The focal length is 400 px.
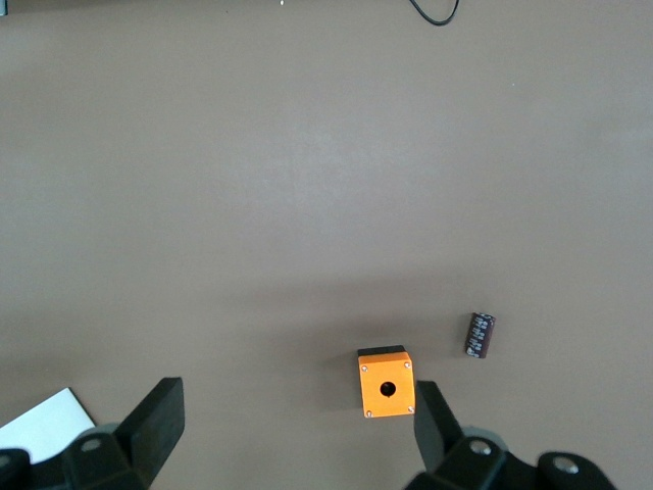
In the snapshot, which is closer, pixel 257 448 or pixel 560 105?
pixel 560 105

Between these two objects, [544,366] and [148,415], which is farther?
[544,366]

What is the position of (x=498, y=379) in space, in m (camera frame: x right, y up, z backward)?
(0.260, -0.203, -0.602)

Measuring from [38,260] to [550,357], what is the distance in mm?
798

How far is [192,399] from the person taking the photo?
0.615 meters

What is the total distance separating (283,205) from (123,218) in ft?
0.795

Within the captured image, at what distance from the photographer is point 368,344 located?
60.1cm

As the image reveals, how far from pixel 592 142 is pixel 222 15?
0.566 metres

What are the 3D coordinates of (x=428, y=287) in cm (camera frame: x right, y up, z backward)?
(14.8, -6.1, -59.2)

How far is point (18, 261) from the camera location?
60.2 cm

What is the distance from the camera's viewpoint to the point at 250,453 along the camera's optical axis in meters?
0.621

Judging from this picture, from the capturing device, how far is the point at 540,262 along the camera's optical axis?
58.5 centimetres

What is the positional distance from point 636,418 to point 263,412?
0.575m

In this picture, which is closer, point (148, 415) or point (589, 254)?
point (148, 415)

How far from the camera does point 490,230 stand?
0.583m

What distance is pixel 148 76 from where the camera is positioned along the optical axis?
1.880 feet

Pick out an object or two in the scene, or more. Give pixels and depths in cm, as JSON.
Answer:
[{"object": "small black ribbed block", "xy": [482, 334], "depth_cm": 56.7}]

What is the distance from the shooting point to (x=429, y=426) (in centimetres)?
12.7
